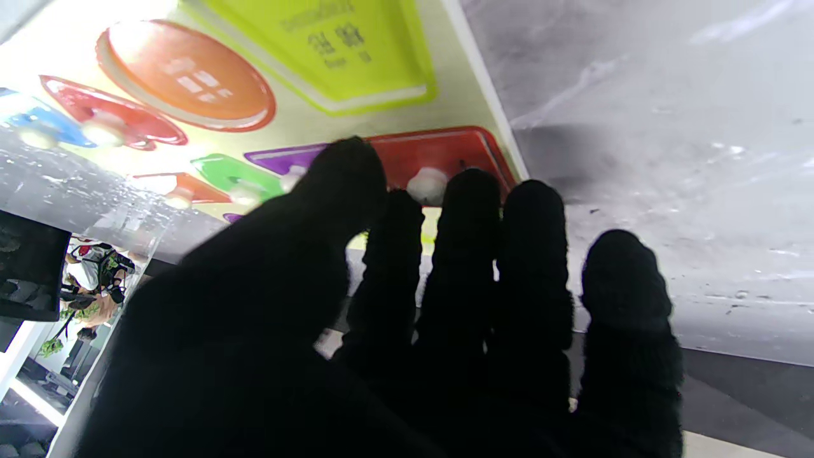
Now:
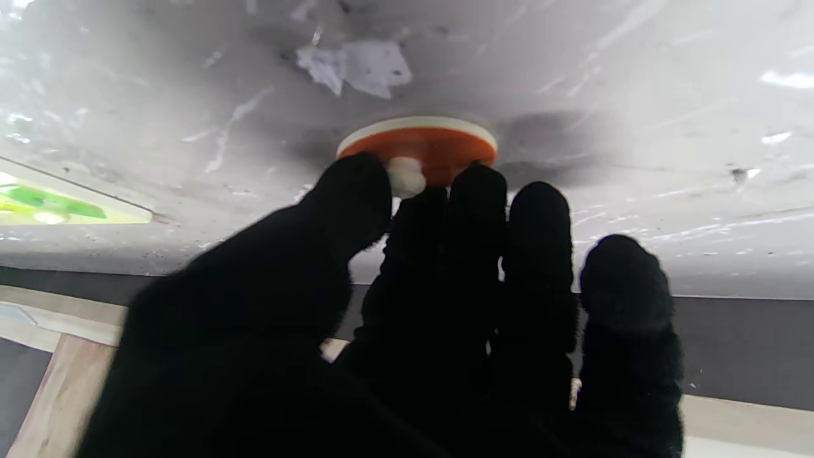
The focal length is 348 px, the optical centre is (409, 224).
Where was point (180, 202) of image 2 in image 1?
hidden
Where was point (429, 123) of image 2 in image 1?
moved
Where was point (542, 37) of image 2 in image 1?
out of view
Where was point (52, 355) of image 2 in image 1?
hidden
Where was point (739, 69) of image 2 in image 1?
out of view
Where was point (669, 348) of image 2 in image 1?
on the gripper
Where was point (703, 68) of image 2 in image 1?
out of view
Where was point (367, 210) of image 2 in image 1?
on the gripper
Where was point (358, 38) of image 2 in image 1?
out of view
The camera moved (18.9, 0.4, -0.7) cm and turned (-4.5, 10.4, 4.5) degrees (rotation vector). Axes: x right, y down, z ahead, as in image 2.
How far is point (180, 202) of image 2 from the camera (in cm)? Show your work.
Same point in image 1: hidden, so can't triangulate
Estimated depth: about 18.5 cm
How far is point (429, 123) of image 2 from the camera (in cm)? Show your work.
Same point in image 1: it moved, so can't triangulate
Estimated depth: about 9.0 cm
